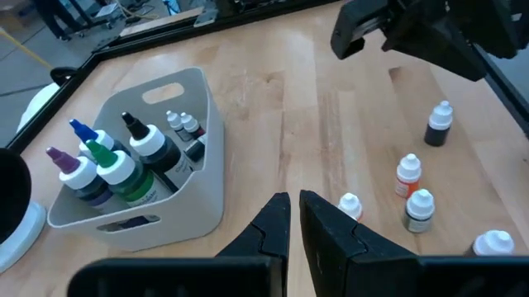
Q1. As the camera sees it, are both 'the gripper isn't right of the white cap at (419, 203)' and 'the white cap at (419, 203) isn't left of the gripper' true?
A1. yes

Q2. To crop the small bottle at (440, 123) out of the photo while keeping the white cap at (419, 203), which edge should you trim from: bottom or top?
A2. top

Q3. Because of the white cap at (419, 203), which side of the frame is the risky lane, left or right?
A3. right

